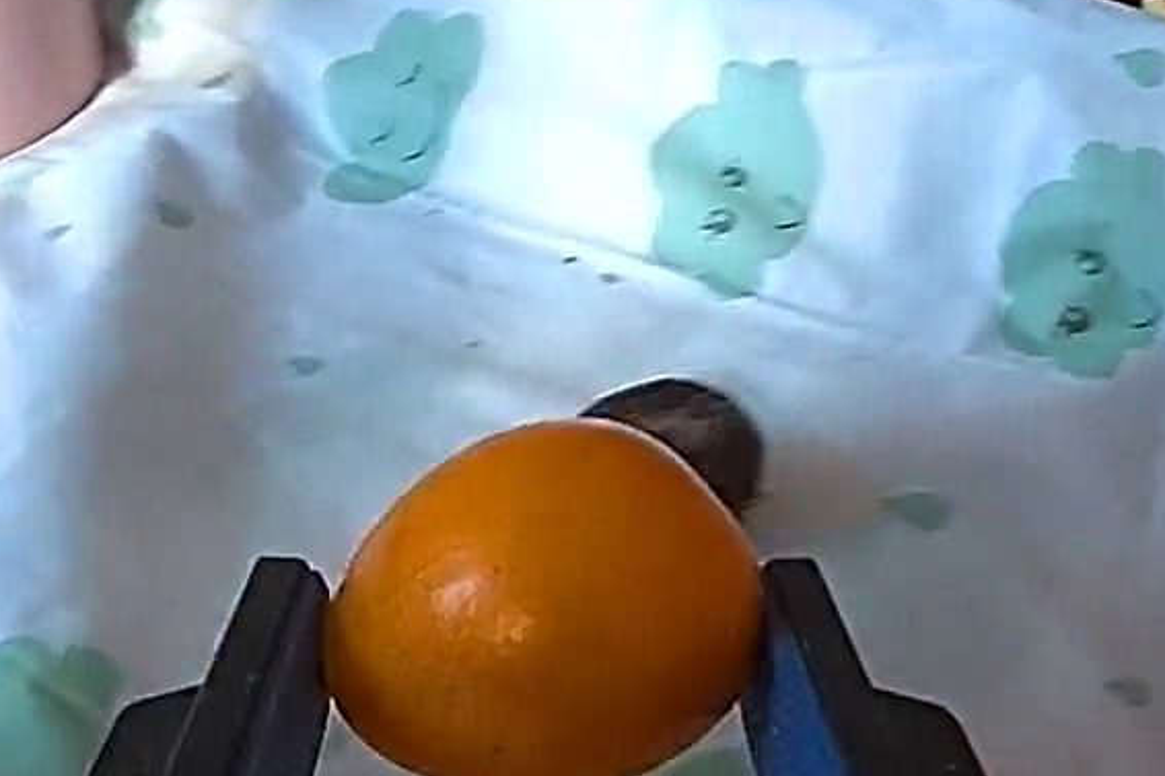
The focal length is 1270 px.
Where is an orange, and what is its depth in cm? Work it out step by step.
Pixel: (550, 610)
Edges: (402, 765), (694, 472)
Size in pixels = √((694 − 402)² + (765 − 472)²) = 414 px
Physical size ≈ 3.6 cm
Distance from the camera = focal length × physical size ÷ size in pixels = 1270 × 3.6 ÷ 414 = 11.0 cm
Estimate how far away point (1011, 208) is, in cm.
29.0
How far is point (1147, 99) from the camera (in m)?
0.283
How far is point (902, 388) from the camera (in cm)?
26.5
